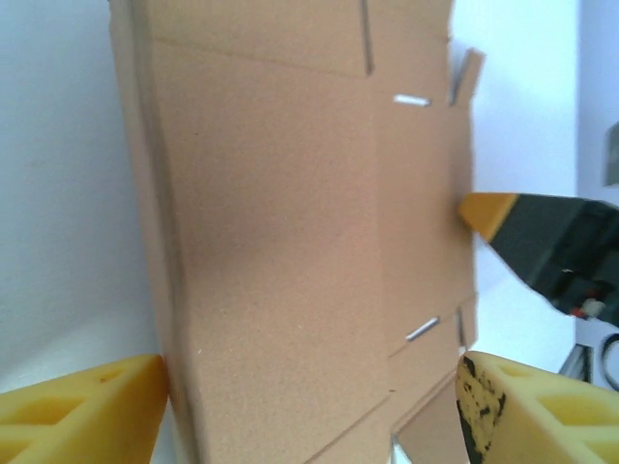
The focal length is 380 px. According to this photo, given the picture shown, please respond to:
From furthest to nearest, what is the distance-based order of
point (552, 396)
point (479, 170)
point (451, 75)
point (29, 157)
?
point (479, 170) → point (451, 75) → point (29, 157) → point (552, 396)

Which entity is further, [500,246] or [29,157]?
[500,246]

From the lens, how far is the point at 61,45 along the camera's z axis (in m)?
0.103

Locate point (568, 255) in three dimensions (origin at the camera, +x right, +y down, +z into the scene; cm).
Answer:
(15.8, 1.4, 22.7)

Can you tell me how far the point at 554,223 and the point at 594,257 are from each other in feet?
0.106

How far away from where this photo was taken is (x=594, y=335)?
0.636 meters

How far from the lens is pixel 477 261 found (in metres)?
0.312

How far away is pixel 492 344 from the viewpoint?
0.347 meters

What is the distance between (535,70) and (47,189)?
46.8 cm

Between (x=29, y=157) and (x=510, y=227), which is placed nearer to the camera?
(x=29, y=157)

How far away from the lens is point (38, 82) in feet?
0.328

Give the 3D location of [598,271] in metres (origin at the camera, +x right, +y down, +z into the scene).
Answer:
(0.170, 0.023, 0.218)

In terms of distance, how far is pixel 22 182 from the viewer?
99 mm

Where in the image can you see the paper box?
(290, 243)

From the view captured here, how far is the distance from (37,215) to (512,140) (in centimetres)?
38.7

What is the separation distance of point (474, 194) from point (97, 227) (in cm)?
23.7

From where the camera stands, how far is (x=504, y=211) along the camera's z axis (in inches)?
9.59

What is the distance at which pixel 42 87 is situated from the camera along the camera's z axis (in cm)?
10.1
